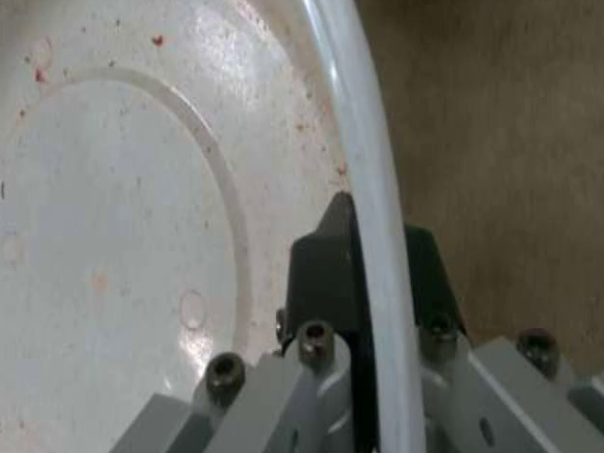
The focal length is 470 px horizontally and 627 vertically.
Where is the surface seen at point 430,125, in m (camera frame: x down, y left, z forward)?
(-0.112, -0.191, 0.684)

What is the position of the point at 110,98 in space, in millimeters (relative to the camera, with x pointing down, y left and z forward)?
(-40, 80, 196)

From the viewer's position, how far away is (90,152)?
19.9cm

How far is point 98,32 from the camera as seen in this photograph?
19.5 centimetres

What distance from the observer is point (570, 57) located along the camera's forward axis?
617 millimetres

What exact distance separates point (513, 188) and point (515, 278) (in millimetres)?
97

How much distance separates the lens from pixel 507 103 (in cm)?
64.7

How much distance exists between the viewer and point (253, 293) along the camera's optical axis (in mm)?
185

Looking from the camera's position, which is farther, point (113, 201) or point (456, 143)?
point (456, 143)

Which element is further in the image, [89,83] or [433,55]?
[433,55]

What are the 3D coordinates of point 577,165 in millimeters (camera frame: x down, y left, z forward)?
(-62, -379, 627)

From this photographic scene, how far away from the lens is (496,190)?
0.663 meters

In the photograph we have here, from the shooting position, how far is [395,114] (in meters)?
0.702

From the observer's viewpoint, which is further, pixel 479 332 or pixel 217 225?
pixel 479 332

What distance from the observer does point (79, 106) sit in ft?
0.654

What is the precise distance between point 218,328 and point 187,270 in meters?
0.022

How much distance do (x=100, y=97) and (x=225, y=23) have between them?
60 millimetres

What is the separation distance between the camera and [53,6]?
195 millimetres

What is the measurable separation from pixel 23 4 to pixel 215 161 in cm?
9.7

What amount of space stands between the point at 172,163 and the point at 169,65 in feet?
0.099

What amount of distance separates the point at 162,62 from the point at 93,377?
10.3 cm
